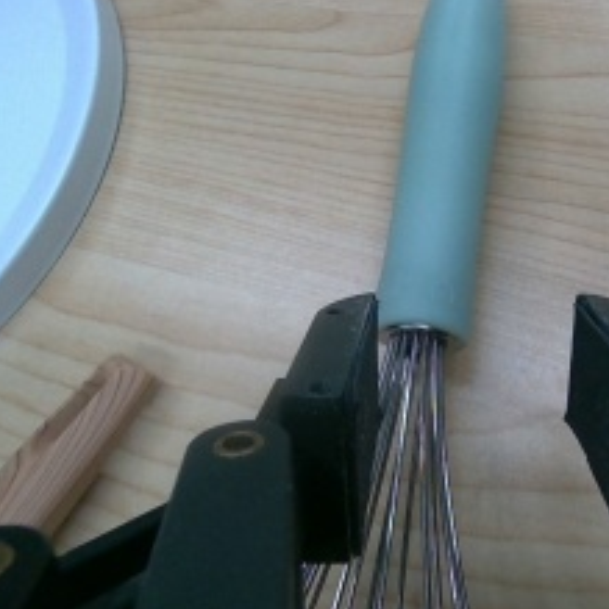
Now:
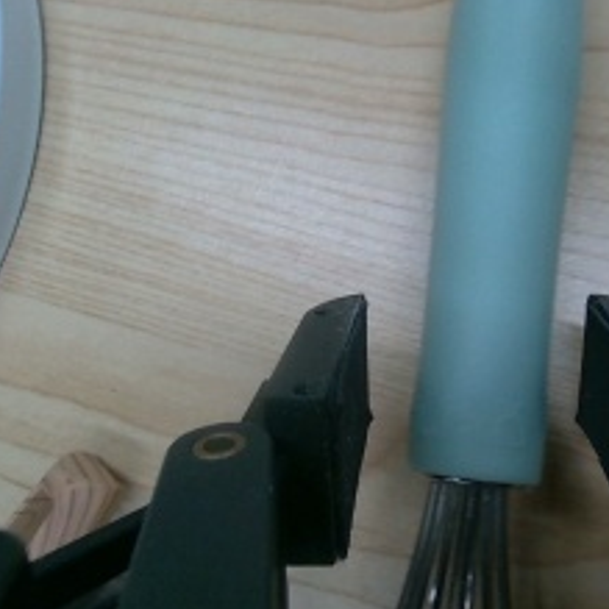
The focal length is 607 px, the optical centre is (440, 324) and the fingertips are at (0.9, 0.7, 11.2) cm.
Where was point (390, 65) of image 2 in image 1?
[374, 89]
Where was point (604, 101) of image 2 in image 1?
[524, 110]
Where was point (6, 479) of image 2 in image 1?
[64, 385]
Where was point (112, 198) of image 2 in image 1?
[165, 182]
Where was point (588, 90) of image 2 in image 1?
[512, 102]
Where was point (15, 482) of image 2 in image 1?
[70, 386]
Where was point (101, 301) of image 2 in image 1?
[150, 253]
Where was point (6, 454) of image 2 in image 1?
[66, 366]
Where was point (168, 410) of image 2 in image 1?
[194, 328]
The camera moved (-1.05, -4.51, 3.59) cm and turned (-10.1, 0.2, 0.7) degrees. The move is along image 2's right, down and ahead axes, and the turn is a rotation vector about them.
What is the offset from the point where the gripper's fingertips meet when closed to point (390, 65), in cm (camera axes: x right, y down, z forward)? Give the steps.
Match in image 1: (374, 89)
Lens distortion: small
With the camera's turn undone = (374, 89) rotated by (10.1, -0.2, -0.7) degrees = (362, -44)
Parallax in y = -44 - 65 = -109 px
Pixels from centre = -44 - 324 = -368 px
Depth = (focal length * move down - pixels from centre * move ahead) / parallax = (607 * (-4.51) - (-368) * 3.59) / (-109) = (-2737.57 - (-1321.12)) / (-109) = -1416.45 / (-109) = 13.0 cm
Right of the camera = (x - centre x) * depth / focal length = (390 - 440) * 13.0 / 607 = -1.1 cm
Down from the camera = (y - centre y) * depth / focal length = (65 - 324) * 13.0 / 607 = -5.5 cm
From the fingertips = (right, down, depth) - fingertips = (-1.1, -5.5, 13.0) - (0.9, 0.7, 11.2) = (-2.0, -6.2, 1.8) cm
Would the fingertips close on that exact spot? no
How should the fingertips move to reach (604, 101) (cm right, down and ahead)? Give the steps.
Match in image 1: (524, 110)
Lens distortion: small
With the camera's turn undone = (524, 110) rotated by (10.1, -0.2, -0.7) degrees = (525, -21)
Parallax in y = -21 - 101 = -122 px
Pixels from centre = -21 - 324 = -345 px
Depth = (focal length * move down - pixels from centre * move ahead) / parallax = (607 * (-4.51) - (-345) * 3.59) / (-122) = (-2737.57 - (-1238.55)) / (-122) = -1499.02 / (-122) = 12.3 cm
Right of the camera = (x - centre x) * depth / focal length = (604 - 440) * 12.3 / 607 = 3.3 cm
Down from the camera = (y - centre y) * depth / focal length = (101 - 324) * 12.3 / 607 = -4.5 cm
From the fingertips = (right, down, depth) - fingertips = (3.3, -4.5, 12.3) - (0.9, 0.7, 11.2) = (2.4, -5.2, 1.1) cm
Would the fingertips close on that exact spot? no
